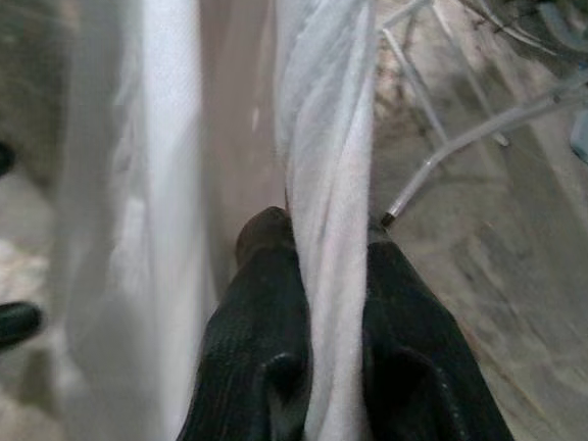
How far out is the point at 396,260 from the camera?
66 millimetres

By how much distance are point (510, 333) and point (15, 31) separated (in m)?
1.417

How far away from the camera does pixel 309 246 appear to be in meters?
0.062

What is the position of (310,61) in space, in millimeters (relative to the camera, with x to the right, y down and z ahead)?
(3, -24, 64)

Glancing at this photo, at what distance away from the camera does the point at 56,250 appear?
2.367 ft

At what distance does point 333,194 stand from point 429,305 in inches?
0.83

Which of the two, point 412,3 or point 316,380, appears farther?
point 412,3

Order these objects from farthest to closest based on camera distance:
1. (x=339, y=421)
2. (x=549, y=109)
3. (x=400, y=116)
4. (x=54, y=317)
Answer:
(x=400, y=116)
(x=549, y=109)
(x=54, y=317)
(x=339, y=421)

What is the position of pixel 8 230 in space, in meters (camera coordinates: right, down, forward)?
(-0.491, 0.017, 0.701)

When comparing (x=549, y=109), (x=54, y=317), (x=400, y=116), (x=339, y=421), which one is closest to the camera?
(x=339, y=421)

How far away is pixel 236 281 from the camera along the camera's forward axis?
6.7cm

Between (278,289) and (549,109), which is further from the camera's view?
(549,109)

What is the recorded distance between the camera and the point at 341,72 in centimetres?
6.2

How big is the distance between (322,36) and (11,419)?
824mm

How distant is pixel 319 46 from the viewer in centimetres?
6.3

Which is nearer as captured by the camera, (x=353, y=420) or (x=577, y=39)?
(x=353, y=420)

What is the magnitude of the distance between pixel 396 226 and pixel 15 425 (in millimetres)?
868

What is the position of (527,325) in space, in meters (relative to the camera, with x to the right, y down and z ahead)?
(0.673, 0.302, 1.215)

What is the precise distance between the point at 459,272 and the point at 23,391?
100.8 cm

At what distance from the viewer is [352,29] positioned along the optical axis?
62mm

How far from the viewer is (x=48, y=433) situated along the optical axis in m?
0.675

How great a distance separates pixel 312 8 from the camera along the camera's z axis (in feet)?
0.208
